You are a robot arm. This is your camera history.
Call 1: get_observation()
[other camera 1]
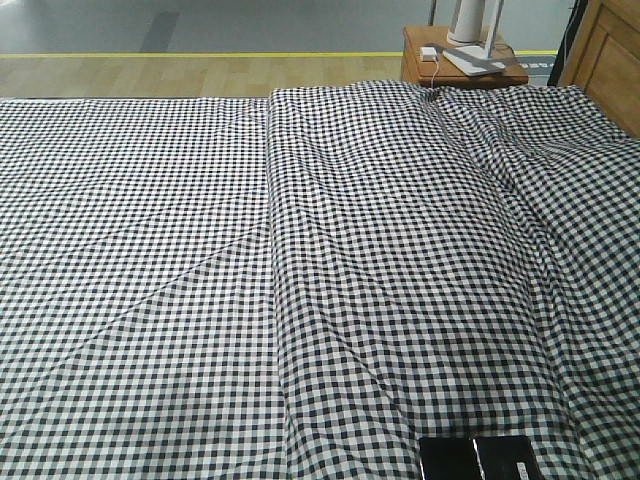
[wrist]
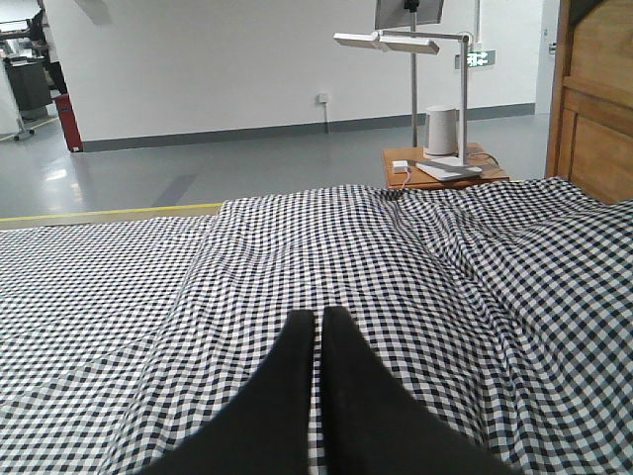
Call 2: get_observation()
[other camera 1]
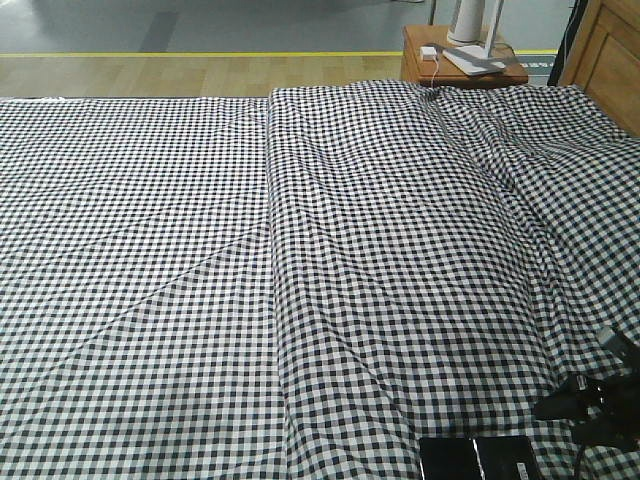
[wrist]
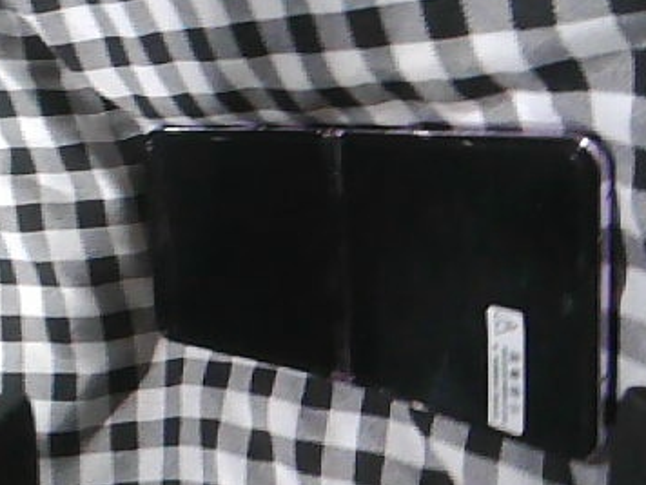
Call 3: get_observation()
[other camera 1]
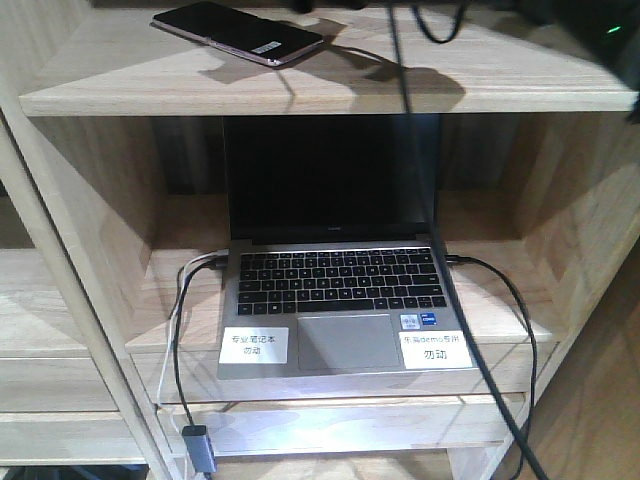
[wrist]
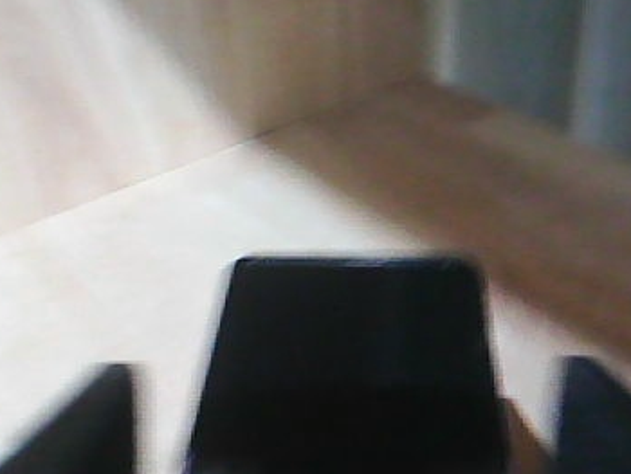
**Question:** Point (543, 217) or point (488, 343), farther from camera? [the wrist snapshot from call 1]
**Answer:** point (543, 217)

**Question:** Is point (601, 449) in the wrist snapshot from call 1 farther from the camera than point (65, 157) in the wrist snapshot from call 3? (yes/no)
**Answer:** yes

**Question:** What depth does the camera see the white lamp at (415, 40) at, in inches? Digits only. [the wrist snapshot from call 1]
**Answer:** 53.4

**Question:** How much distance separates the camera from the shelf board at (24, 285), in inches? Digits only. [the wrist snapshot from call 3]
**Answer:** 10.5

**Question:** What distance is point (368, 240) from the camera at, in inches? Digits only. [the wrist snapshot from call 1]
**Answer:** 41.9

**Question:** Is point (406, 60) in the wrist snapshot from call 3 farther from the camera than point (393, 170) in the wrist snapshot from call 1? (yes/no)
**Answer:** no

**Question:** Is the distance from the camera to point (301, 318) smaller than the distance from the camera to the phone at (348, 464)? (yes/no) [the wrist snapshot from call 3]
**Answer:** no

